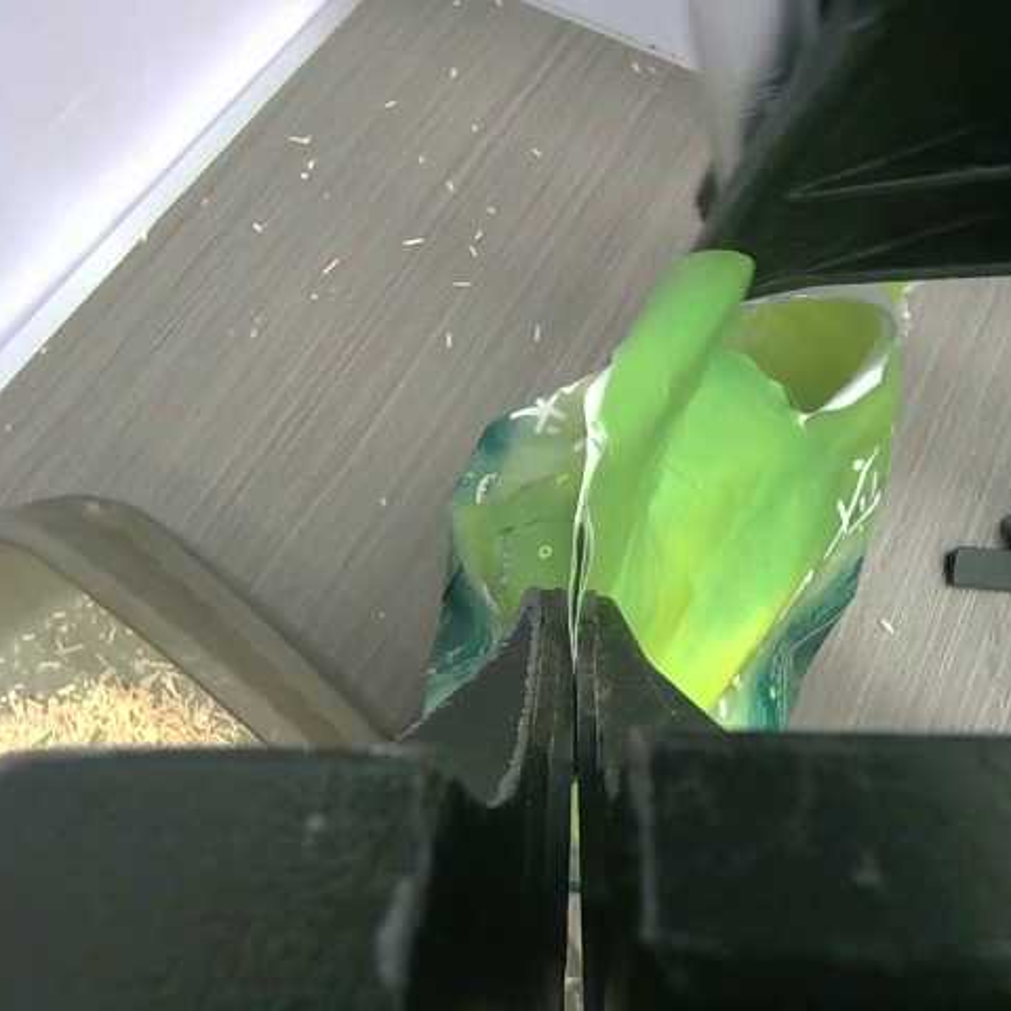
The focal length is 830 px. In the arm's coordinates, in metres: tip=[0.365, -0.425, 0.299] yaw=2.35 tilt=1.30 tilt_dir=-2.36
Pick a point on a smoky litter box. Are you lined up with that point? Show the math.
Smoky litter box: pixel (70, 630)
Spot straight below the gripper: (583, 780)
Error right in the picture ≈ -0.261 m
Error up in the picture ≈ 0.072 m
Picture right, in the arm's axes = (cos(yaw), sin(yaw)) = (cos(2.35), sin(2.35)) = (-0.703, 0.711)
Picture up, in the arm's axes = (-sin(yaw), cos(yaw)) = (-0.711, -0.703)
Move = error right · picture right + error up · picture up = -0.261 · (-0.703, 0.711) + 0.072 · (-0.711, -0.703) = (0.132, -0.236) m
Target = tip + move = (0.365, -0.425) + (0.132, -0.236) = (0.497, -0.661) m
Length of the move = √(0.132² + (-0.236)²) = 0.270 m
Lined up (within 0.02 m)? 0.270 ≥ 0.02, so no
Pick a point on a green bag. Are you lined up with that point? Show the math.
Green bag: pixel (710, 472)
Spot straight below the gripper: (583, 780)
Error right in the picture ≈ 0.034 m
Error up in the picture ≈ 0.047 m
Picture right, in the arm's axes = (cos(yaw), sin(yaw)) = (cos(2.35), sin(2.35)) = (-0.703, 0.711)
Picture up, in the arm's axes = (-sin(yaw), cos(yaw)) = (-0.711, -0.703)
Move = error right · picture right + error up · picture up = 0.034 · (-0.703, 0.711) + 0.047 · (-0.711, -0.703) = (-0.057, -0.009) m
Target = tip + move = (0.365, -0.425) + (-0.057, -0.009) = (0.308, -0.434) m
Length of the move = √((-0.057)² + (-0.009)²) = 0.058 m
Lined up (within 0.02 m)? 0.058 ≥ 0.02, so no
